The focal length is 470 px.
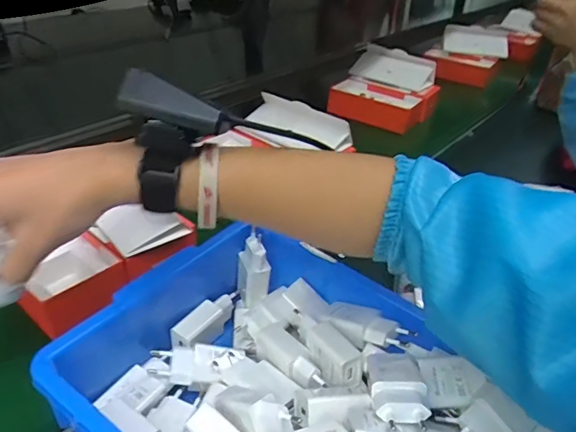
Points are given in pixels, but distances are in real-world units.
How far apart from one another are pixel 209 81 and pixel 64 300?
58.39 inches

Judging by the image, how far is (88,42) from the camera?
176.9 cm

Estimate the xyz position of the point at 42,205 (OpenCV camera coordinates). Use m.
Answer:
(-0.164, -0.007, 0.311)

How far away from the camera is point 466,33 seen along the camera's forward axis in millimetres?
1221

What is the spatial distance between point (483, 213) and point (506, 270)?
0.127ft

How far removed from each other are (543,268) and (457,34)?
1.188m

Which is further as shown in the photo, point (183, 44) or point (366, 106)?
point (183, 44)

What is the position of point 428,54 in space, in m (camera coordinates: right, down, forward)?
(0.398, -0.458, 1.321)

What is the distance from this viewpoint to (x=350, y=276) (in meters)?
0.432

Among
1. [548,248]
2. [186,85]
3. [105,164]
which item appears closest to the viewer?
[548,248]

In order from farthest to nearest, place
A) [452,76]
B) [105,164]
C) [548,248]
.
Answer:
[452,76] → [105,164] → [548,248]

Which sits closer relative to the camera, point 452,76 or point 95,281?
point 95,281

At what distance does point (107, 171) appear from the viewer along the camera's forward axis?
30.9 centimetres

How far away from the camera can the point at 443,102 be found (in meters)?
1.372

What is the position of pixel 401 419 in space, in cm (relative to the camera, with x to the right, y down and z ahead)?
(7.3, 13.1, 30.0)

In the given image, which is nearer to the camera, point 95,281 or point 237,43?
point 95,281

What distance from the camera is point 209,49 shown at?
1.732 metres

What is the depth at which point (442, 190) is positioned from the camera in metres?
0.294

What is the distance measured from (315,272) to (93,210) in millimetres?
217

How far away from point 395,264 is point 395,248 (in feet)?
0.045

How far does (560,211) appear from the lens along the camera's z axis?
245 millimetres

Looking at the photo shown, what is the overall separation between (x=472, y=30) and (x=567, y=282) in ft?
3.886

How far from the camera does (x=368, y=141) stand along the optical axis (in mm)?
1000
